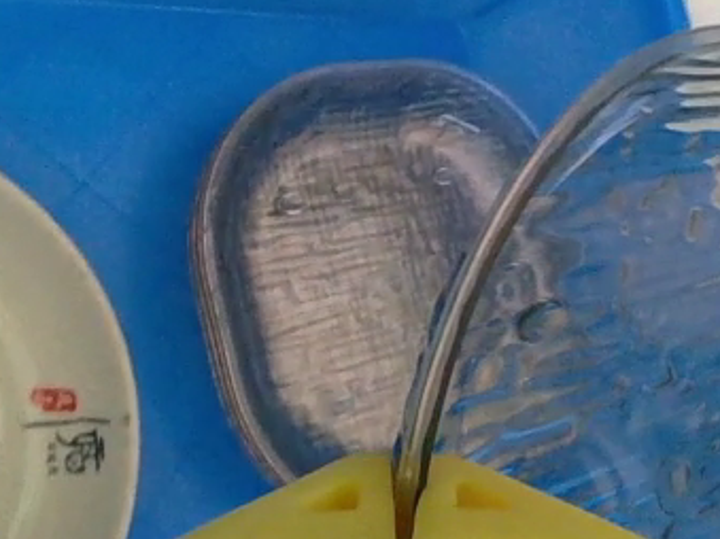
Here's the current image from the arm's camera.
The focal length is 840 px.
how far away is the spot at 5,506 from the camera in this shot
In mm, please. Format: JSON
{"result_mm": 200}
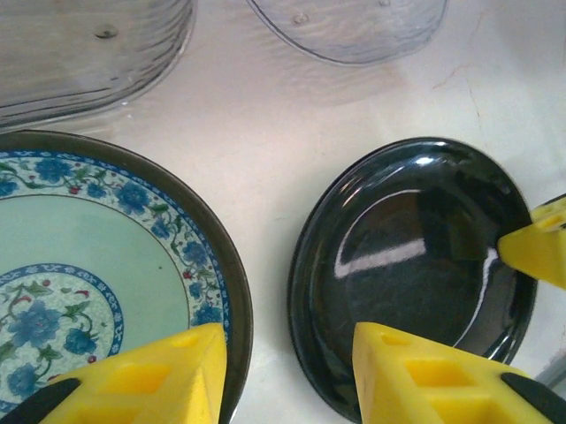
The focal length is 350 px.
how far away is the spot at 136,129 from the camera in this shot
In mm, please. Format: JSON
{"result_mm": 150}
